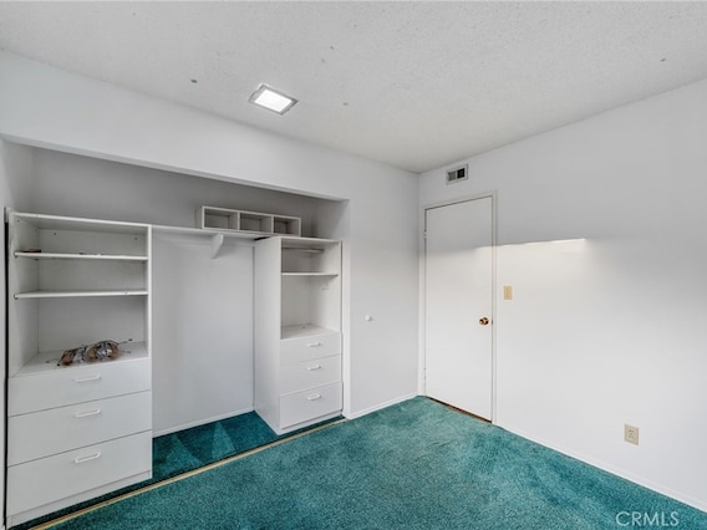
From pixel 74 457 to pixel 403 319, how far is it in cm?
271

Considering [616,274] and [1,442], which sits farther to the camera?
[616,274]

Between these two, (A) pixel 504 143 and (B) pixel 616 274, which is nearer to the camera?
(B) pixel 616 274

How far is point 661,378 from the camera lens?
6.43 ft

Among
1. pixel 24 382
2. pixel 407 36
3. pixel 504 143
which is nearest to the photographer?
pixel 407 36

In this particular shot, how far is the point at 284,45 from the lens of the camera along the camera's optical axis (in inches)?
65.7

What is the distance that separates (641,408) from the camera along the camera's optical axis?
203 centimetres

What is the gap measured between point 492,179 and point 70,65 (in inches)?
119

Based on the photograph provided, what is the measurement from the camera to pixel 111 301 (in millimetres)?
2597

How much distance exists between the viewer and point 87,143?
199 centimetres

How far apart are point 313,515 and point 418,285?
7.65 feet

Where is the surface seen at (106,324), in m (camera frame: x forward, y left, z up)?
(2.59, 1.87, -0.45)

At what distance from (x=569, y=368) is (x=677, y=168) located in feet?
4.91

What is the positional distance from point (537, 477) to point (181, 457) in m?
2.54

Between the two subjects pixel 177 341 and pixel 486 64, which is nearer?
pixel 486 64

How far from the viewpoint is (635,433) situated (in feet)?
6.74

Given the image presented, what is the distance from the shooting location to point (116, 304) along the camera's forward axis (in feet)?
8.61

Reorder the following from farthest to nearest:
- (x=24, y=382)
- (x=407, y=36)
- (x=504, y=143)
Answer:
(x=504, y=143)
(x=24, y=382)
(x=407, y=36)

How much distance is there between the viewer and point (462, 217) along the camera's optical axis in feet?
10.4

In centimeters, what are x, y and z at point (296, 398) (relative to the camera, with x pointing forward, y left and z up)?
(289, 49, -117)

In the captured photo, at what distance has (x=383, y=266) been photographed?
335cm

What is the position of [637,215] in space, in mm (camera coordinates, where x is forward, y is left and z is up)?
(2054, -1868, 322)

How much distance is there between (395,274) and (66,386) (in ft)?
8.63
